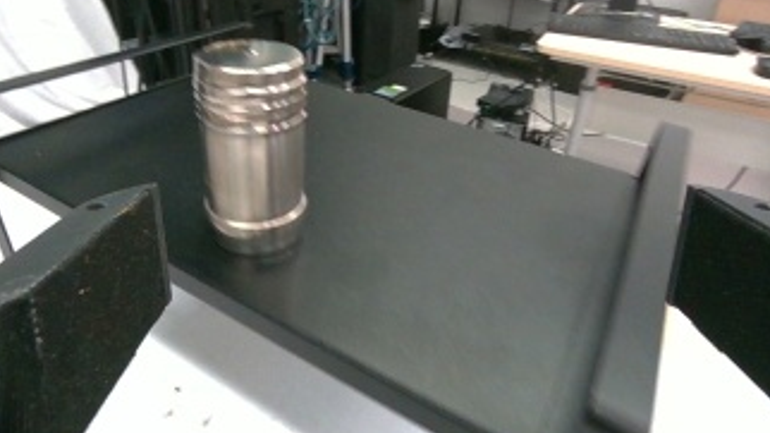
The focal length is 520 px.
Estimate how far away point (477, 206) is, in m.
0.26
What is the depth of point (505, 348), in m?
0.18
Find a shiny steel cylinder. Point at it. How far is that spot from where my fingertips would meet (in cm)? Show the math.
Where the fingertips would meet: at (409, 201), depth: about 11.2 cm
Shiny steel cylinder: at (247, 70), depth: about 17.9 cm
Ahead = object depth - fingertip depth = 17.9 - 11.2 = 6.7 cm
Right of the fingertips: about -5.0 cm
Down from the fingertips: about -4.1 cm
Straight-line distance = sqrt(ahead^2 + right^2 + down^2) = sqrt(6.7^2 + (-5.0)^2 + (-4.1)^2) = 9.3 cm
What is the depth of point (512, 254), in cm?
22.6
